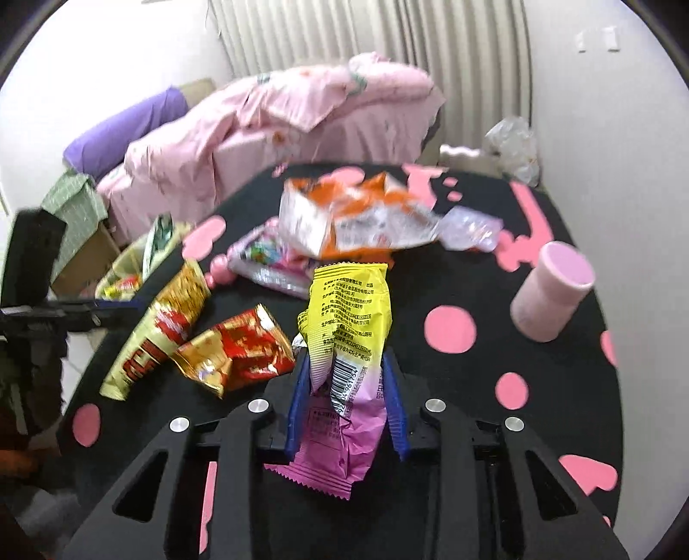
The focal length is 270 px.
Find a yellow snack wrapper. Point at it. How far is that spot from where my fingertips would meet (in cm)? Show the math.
Where the fingertips would meet: pixel (347, 363), depth ≈ 12.9 cm
Yellow snack wrapper: pixel (345, 323), depth ≈ 11.8 cm
Forward = object depth − fingertip depth = 11.8 − 12.9 = -1.1 cm
Right of the fingertips ≈ -0.1 cm
Down from the fingertips ≈ -2.1 cm
Total distance = √(forward² + right² + down²) = √((-1.1)² + (-0.1)² + (-2.1)²) = 2.4 cm
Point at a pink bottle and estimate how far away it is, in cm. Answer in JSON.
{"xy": [556, 286], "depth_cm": 14.0}
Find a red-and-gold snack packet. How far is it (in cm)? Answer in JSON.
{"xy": [245, 349], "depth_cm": 17.3}
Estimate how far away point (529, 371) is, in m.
0.159
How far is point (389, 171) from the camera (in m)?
0.392
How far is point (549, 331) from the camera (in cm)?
16.3
